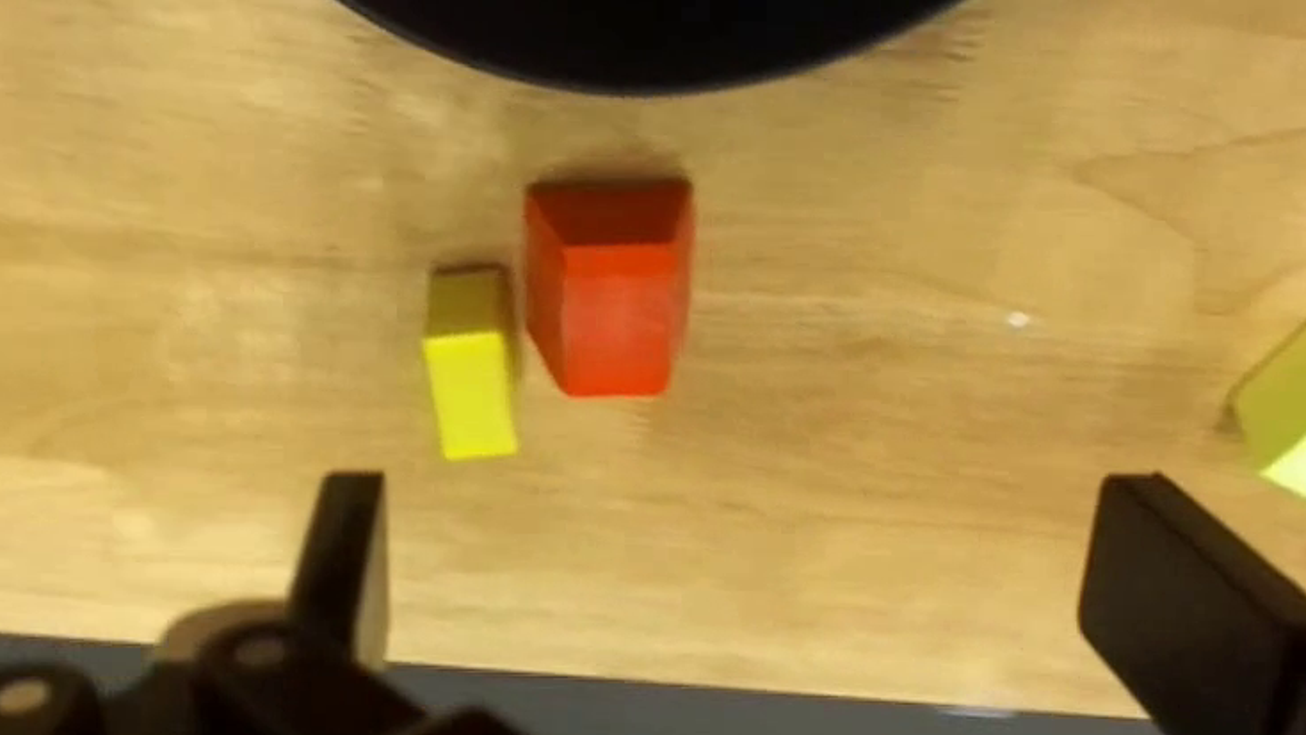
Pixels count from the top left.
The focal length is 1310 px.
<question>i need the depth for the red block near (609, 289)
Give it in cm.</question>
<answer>Around 28.4 centimeters.</answer>
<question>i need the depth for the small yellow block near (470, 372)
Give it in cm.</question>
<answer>Around 30.1 centimeters.</answer>
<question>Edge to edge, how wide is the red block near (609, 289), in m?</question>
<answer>Around 0.039 meters.</answer>
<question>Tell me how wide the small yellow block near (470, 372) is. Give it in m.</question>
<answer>Around 0.020 meters.</answer>
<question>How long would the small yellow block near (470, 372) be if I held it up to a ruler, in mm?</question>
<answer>Around 47 millimeters.</answer>
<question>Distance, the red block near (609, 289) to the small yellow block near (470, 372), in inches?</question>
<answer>Around 1.6 inches.</answer>
